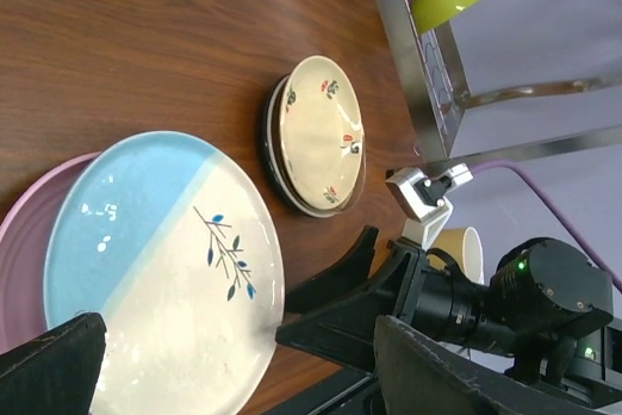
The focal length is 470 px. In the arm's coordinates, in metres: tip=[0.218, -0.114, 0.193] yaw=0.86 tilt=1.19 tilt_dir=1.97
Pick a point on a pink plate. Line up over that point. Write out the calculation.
Pink plate: pixel (11, 308)
Spot straight below the gripper: (22, 314)
Offset right in the image ≈ -0.007 m
Offset up in the image ≈ 0.003 m
Image right, in the arm's axes = (cos(yaw), sin(yaw)) = (cos(0.86), sin(0.86)) = (0.652, 0.758)
Image up, in the arm's axes = (-sin(yaw), cos(yaw)) = (-0.758, 0.652)
Move = offset right × image right + offset up × image up = -0.007 × (0.652, 0.758) + 0.003 × (-0.758, 0.652) = (-0.007, -0.003) m
Target = tip + move = (0.218, -0.114) + (-0.007, -0.003) = (0.211, -0.117) m
Distance to move = √((-0.007)² + (-0.003)²) = 0.008 m
Lined up already (within 0.02 m)? 0.008 < 0.02, so yes
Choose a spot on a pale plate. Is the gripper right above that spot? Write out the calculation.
Pale plate: pixel (165, 246)
Spot straight below the gripper: (22, 314)
Offset right in the image ≈ 0.079 m
Offset up in the image ≈ 0.044 m
Image right, in the arm's axes = (cos(yaw), sin(yaw)) = (cos(0.86), sin(0.86)) = (0.652, 0.758)
Image up, in the arm's axes = (-sin(yaw), cos(yaw)) = (-0.758, 0.652)
Move = offset right × image right + offset up × image up = 0.079 × (0.652, 0.758) + 0.044 × (-0.758, 0.652) = (0.018, 0.089) m
Target = tip + move = (0.218, -0.114) + (0.018, 0.089) = (0.236, -0.025) m
Distance to move = √(0.018² + 0.089²) = 0.091 m
Lined up (within 0.02 m)? 0.091 ≥ 0.02, so no
